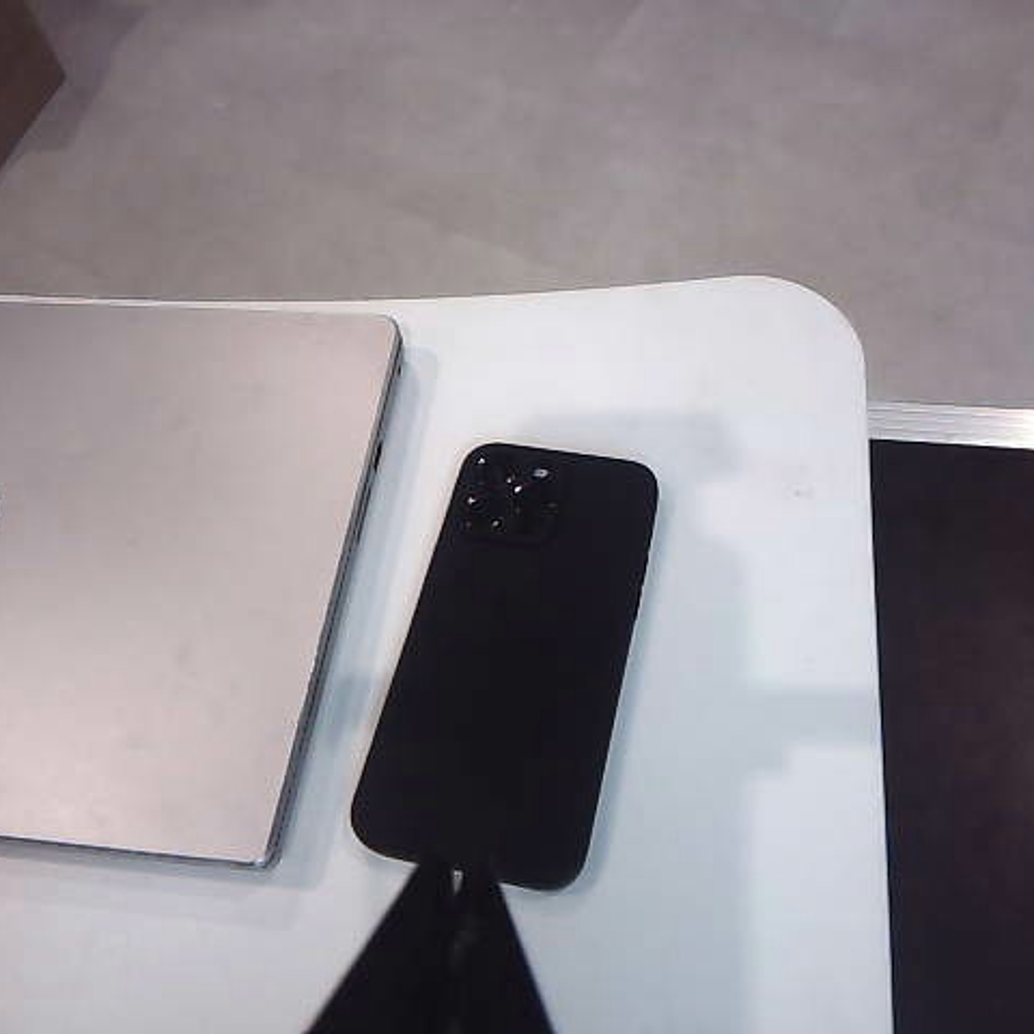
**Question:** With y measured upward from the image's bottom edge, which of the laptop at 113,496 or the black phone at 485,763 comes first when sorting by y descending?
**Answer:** the laptop

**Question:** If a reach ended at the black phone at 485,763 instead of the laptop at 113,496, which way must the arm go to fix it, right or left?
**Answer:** left

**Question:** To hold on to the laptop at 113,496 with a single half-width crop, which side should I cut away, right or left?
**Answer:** right

